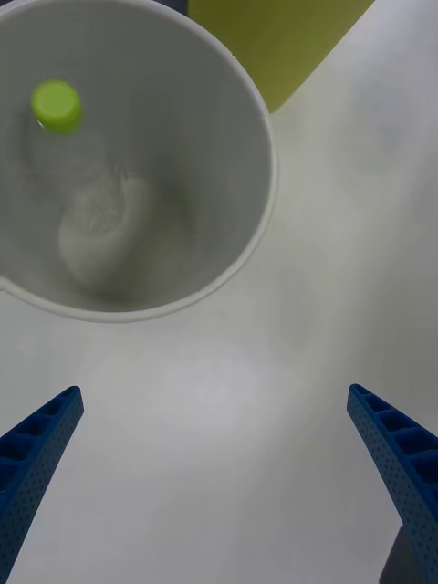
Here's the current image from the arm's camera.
I'd like the distance from the camera to the surface at 41,513. Answer in a sentence. By my estimate, the surface at 41,513 is 390 millimetres from the camera.
What's the distance to the bottle @ 87,192 from the camera position? Answer in a sentence. Relative to the camera, the bottle @ 87,192 sits at a depth of 424 millimetres.
Okay, the surface at 252,133 versus the gray bin @ 219,138: which one's closer to the camera? Answer in a sentence. Of the surface at 252,133 and the gray bin @ 219,138, the one in front from the camera's view is the surface at 252,133.
From the camera's point of view, which is nearer: the green bin @ 273,36 or the surface at 352,479? Answer in a sentence. Of the two, the green bin @ 273,36 and the surface at 352,479, the one nearest the camera is the green bin @ 273,36.
Of the surface at 157,407 and the surface at 42,72, which lies nearer to the camera? Answer in a sentence. Between the surface at 157,407 and the surface at 42,72, the one more in the foreground is the surface at 42,72.
I need to know which of the surface at 257,451 and the surface at 28,120 is farther from the camera. Answer in a sentence. Seen from the camera, of the surface at 257,451 and the surface at 28,120 the further one is the surface at 257,451.
I'd like to know the distance between the surface at 157,407 and the bottle @ 87,192. Answer in a sentence. Measured point to point, the surface at 157,407 and the bottle @ 87,192 are 269 millimetres apart.
